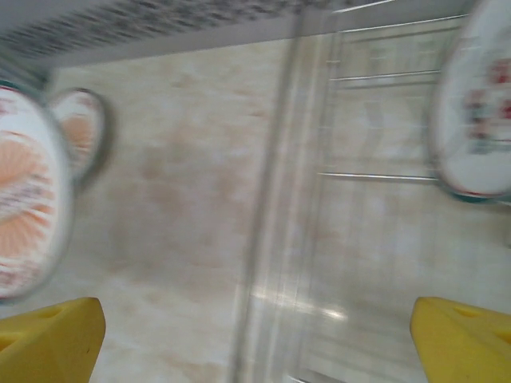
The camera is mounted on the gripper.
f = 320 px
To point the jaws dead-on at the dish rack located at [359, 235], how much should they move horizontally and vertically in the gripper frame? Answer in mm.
In the gripper's own frame, pointing the fingers straight at the dish rack located at [359, 235] calls for a shift of 103 millimeters right and 99 millimeters down.
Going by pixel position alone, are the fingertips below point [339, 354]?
No.
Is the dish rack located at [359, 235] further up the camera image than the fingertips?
Yes.
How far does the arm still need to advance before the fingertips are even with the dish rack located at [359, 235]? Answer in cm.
19.3 centimeters or so.
